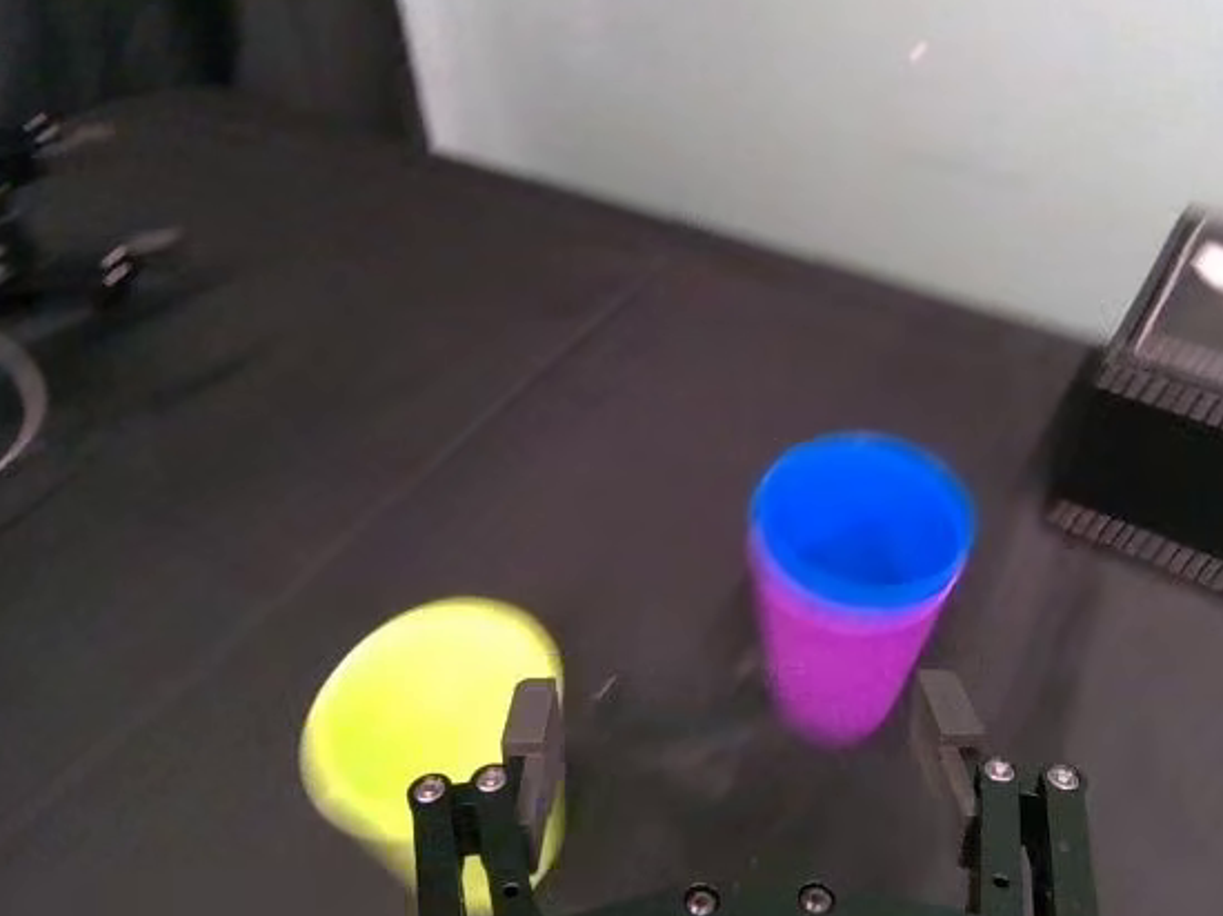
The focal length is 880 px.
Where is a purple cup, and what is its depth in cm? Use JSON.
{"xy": [861, 523], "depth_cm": 29.7}
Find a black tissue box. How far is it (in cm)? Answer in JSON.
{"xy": [1217, 456], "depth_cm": 30.9}
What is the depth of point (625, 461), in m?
0.42
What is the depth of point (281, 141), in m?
0.72
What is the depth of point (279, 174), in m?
0.67
